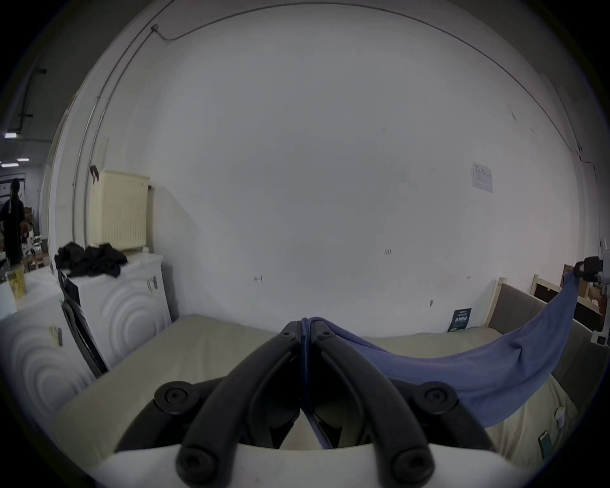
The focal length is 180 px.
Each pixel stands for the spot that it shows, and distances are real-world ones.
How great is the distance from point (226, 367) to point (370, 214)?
0.924 metres

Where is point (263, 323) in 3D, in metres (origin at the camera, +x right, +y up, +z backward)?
(-0.235, -0.448, -0.946)

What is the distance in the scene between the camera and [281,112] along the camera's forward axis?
2.590ft

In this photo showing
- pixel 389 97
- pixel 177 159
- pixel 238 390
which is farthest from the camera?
pixel 177 159

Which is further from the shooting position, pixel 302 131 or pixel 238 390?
pixel 302 131

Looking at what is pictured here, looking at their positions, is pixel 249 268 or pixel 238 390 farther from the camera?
pixel 249 268

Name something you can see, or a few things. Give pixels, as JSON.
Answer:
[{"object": "shirt", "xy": [495, 367]}, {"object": "person", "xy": [13, 224]}]

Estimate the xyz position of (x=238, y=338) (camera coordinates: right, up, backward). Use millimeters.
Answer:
(-326, -458, -771)

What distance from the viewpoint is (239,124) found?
2.678 feet

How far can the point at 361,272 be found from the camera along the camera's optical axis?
0.860 metres

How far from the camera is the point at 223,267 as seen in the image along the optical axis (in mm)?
928

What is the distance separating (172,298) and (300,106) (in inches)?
56.95

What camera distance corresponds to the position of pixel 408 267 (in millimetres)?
835

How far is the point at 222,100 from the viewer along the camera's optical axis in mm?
800

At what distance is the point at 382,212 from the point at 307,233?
1.247ft

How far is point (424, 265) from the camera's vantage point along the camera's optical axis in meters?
0.826

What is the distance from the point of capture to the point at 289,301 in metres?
0.913

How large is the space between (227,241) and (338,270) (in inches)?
23.66
